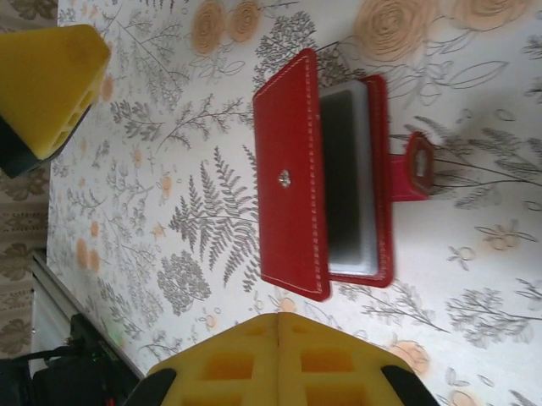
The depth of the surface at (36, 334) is 22 inches.
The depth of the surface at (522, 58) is 5 inches.
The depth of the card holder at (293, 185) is 6 inches.
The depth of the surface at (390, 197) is 6 inches.
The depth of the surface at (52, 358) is 14 inches.
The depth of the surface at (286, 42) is 8 inches.
